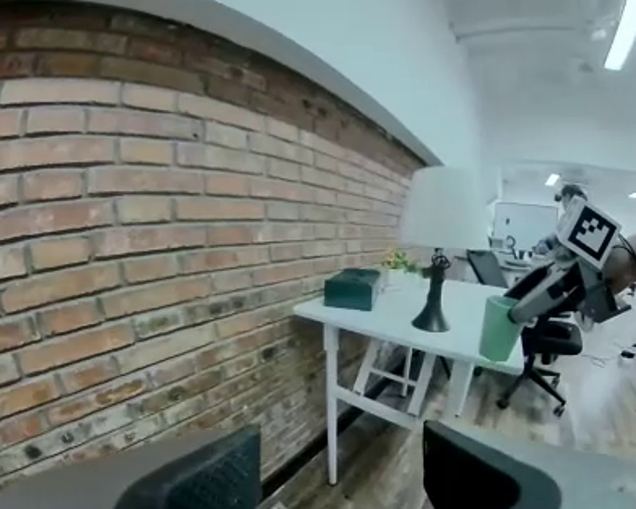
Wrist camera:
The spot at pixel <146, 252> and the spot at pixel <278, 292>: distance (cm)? 37.4 centimetres
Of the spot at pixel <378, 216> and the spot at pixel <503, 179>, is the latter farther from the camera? Yes
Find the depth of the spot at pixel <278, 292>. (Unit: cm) 73.1 centimetres
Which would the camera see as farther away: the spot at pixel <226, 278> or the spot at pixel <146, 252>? The spot at pixel <226, 278>
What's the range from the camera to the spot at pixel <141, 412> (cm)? 43.0 centimetres
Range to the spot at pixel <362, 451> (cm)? 89.9 centimetres
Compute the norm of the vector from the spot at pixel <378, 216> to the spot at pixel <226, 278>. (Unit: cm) 78.2 centimetres
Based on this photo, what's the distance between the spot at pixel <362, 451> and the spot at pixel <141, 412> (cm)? 95.5 centimetres
